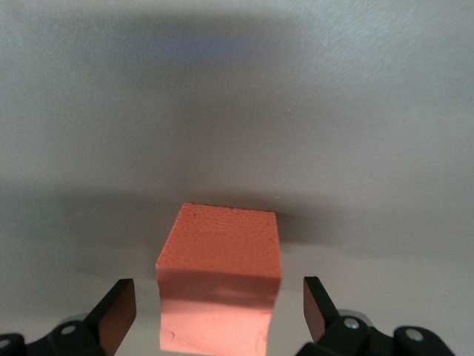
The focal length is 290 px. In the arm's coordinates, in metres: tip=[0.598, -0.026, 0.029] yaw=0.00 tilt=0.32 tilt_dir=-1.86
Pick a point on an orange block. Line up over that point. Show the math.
Orange block: pixel (219, 265)
Spot straight below the gripper: (220, 283)
Offset right in the picture ≈ 0.002 m
Offset up in the picture ≈ 0.024 m
Picture right, in the arm's axes = (cos(yaw), sin(yaw)) = (cos(0.00), sin(0.00)) = (1.000, 0.000)
Picture up, in the arm's axes = (-sin(yaw), cos(yaw)) = (0.000, 1.000)
Move = offset right · picture right + offset up · picture up = 0.002 · (1.000, 0.000) + 0.024 · (0.000, 1.000) = (0.002, 0.024) m
Target = tip + move = (0.598, -0.026) + (0.002, 0.024) = (0.600, -0.002) m
Length of the move = √(0.002² + 0.024²) = 0.024 m
Lined up before moving (within 0.02 m)? 0.024 ≥ 0.02, so no
